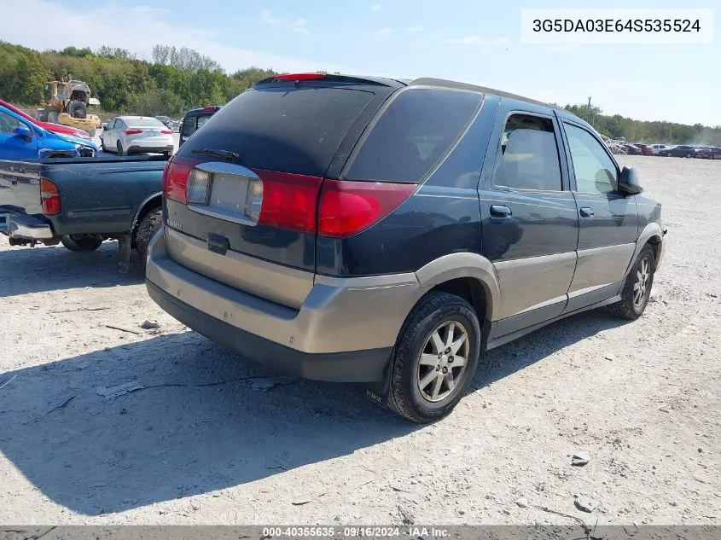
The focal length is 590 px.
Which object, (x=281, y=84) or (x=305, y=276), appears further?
(x=281, y=84)

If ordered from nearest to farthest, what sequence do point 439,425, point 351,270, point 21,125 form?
point 351,270 → point 439,425 → point 21,125

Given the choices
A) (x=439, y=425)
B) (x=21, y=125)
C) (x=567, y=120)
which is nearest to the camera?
(x=439, y=425)

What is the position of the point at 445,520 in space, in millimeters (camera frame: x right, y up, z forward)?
(384, -1128, 2666)

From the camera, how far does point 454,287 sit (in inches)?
144

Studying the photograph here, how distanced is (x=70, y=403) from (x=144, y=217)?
302 cm

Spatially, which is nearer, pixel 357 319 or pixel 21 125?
pixel 357 319

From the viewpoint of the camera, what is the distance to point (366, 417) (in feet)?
11.7

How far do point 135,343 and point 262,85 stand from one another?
2.16 m

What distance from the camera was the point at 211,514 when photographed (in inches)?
103

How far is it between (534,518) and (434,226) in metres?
1.51

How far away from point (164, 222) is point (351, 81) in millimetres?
1530

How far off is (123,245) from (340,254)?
161 inches

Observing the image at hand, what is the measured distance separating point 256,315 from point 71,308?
9.95ft

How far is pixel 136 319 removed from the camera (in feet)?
16.6

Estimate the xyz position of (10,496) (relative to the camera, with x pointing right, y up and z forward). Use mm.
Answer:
(-1574, -1017, 2668)

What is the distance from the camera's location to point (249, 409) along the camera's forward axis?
356 cm

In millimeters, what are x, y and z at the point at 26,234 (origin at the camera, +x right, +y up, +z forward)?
(-3152, 338, 5590)

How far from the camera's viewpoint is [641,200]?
5438 mm

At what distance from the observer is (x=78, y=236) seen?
262 inches

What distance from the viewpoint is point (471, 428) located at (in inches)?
139

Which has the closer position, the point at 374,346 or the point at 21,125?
the point at 374,346

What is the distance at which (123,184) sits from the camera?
5984 mm
